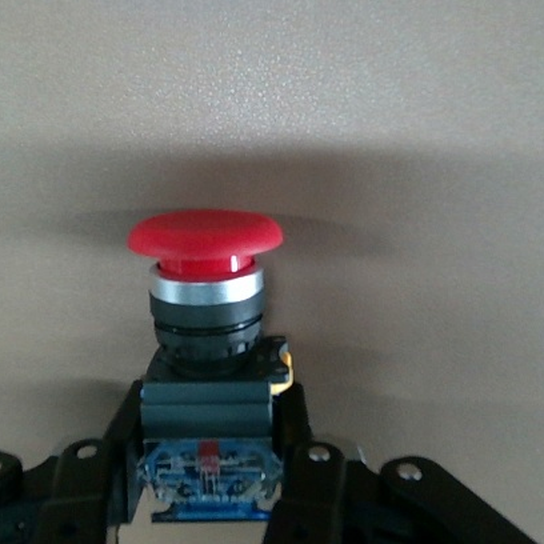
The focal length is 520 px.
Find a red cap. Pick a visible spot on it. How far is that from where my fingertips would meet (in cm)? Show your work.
Where the fingertips would meet: pixel (220, 413), depth ~ 16.4 cm
Red cap: pixel (207, 244), depth ~ 12.4 cm
Ahead = object depth - fingertip depth = 12.4 - 16.4 = -4.0 cm
Right of the fingertips ~ 0.0 cm
Down from the fingertips ~ -5.5 cm
Distance = sqrt(ahead**2 + right**2 + down**2) = sqrt((-4.0)**2 + 0.0**2 + (-5.5)**2) = 6.8 cm
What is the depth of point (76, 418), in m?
0.163
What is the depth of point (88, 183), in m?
0.151
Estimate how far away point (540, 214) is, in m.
0.143
